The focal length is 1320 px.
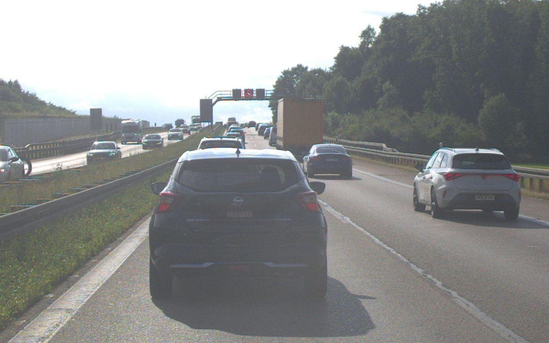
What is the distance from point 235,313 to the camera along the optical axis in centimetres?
1191

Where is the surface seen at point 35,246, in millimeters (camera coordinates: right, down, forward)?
(-2747, 855, 15166)

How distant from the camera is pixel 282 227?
12.3 meters

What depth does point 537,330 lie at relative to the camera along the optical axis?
11.0 metres

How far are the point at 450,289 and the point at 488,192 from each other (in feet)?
40.2

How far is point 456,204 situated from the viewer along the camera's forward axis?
85.8 feet

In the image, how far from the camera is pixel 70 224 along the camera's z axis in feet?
53.8

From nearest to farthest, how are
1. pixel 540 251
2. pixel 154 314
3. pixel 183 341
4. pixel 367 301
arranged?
1. pixel 183 341
2. pixel 154 314
3. pixel 367 301
4. pixel 540 251

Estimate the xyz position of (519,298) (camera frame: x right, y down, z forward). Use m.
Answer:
(2.44, 1.26, 13.24)

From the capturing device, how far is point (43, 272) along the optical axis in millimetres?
13568

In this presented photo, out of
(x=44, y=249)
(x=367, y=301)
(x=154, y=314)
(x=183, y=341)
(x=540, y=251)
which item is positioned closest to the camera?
(x=183, y=341)

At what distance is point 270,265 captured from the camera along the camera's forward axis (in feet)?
40.4

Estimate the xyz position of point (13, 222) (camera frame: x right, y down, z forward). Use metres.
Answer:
(-2.78, 0.54, 14.04)

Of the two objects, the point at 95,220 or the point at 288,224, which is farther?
the point at 95,220

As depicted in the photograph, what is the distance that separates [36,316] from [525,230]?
13.8 meters

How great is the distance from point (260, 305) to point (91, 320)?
1824mm

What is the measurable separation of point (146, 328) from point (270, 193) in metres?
2.00

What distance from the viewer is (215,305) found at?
12549 millimetres

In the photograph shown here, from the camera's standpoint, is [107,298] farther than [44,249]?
No

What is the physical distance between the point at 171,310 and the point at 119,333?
1591 mm

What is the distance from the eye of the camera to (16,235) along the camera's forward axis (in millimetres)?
14253

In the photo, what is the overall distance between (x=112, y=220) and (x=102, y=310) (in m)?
8.87
